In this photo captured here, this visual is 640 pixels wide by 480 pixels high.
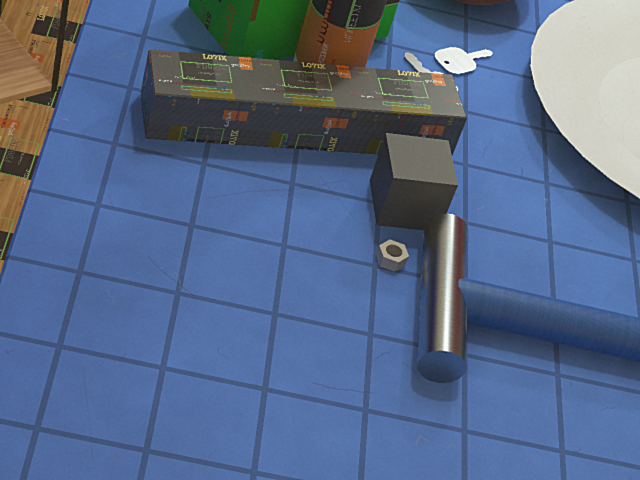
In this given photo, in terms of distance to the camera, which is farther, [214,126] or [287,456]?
[214,126]

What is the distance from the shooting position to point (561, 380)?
0.835m

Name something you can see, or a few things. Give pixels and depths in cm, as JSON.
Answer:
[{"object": "box", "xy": [293, 103], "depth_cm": 89.6}, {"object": "cube", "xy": [412, 181], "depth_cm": 86.7}]

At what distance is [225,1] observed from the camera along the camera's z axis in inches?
37.74

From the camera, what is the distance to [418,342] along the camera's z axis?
819 mm

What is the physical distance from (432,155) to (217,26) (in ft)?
0.611

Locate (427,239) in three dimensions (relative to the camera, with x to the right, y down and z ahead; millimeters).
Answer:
(63, 0, 866)

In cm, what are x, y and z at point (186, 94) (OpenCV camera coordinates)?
(-8.0, -8.7, 87.8)

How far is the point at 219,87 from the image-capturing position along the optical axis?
890mm

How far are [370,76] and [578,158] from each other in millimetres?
158

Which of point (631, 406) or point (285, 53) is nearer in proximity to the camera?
point (631, 406)

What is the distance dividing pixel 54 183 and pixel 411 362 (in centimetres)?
23.1

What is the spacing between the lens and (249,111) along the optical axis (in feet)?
2.933

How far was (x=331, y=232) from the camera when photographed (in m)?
0.877

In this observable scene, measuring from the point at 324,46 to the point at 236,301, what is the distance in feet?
0.667

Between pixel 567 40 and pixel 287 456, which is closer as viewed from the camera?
pixel 287 456

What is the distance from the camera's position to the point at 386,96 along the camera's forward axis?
0.922 metres

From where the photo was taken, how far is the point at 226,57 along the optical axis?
2.994 feet
